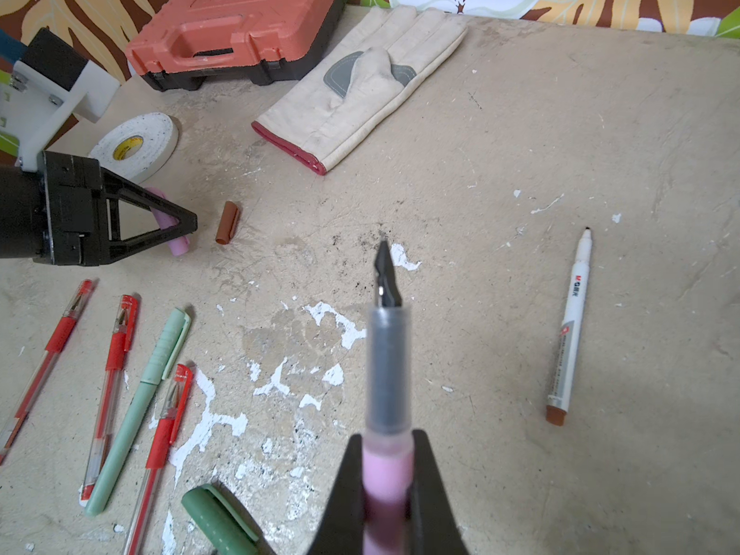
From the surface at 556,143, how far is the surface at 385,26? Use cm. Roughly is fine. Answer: The distance is about 26 cm.
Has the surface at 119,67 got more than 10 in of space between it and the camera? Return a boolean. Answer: true
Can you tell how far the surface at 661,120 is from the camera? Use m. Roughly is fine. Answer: Estimated at 0.25 m.
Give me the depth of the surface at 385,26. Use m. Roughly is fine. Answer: It's about 0.38 m away.
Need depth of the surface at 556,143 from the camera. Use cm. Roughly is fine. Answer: About 27 cm from the camera.
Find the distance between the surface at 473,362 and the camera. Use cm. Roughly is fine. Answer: Maybe 20 cm.
